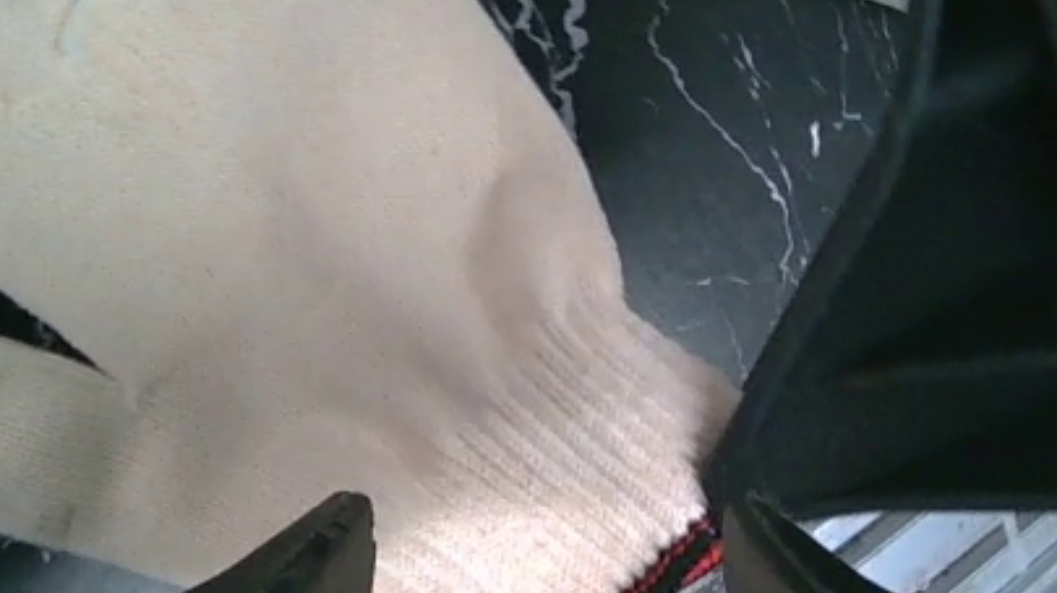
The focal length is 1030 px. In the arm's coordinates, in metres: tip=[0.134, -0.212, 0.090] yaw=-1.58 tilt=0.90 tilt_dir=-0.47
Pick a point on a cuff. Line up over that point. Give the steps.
Cuff: pixel (557, 526)
Spot straight below the gripper: (423, 469)
Offset right in the picture: about 0.020 m
Offset up in the picture: about -0.010 m
Picture right, in the arm's axes = (cos(yaw), sin(yaw)) = (cos(-1.58), sin(-1.58)) = (-0.009, -1.000)
Picture up, in the arm's axes = (-sin(yaw), cos(yaw)) = (1.000, -0.009)
Move = offset right * picture right + offset up * picture up = 0.020 * (-0.009, -1.000) + (-0.010) * (1.000, -0.009) = (-0.010, -0.020) m
Target = tip + move = (0.134, -0.212) + (-0.010, -0.020) = (0.124, -0.232) m
Length of the move = sqrt((-0.010)^2 + (-0.020)^2) = 0.022 m
Lined up before moving (within 0.02 m)? 0.022 >= 0.02, so no
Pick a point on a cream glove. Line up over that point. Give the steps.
Cream glove: pixel (186, 95)
Spot straight below the gripper: (423, 469)
Offset right in the picture: about -0.038 m
Offset up in the picture: about 0.068 m
Picture right, in the arm's axes = (cos(yaw), sin(yaw)) = (cos(-1.58), sin(-1.58)) = (-0.009, -1.000)
Picture up, in the arm's axes = (-sin(yaw), cos(yaw)) = (1.000, -0.009)
Move = offset right * picture right + offset up * picture up = -0.038 * (-0.009, -1.000) + 0.068 * (1.000, -0.009) = (0.068, 0.037) m
Target = tip + move = (0.134, -0.212) + (0.068, 0.037) = (0.202, -0.175) m
Length of the move = sqrt(0.068^2 + 0.037^2) = 0.077 m
Lined up before moving (within 0.02 m)? 0.077 >= 0.02, so no
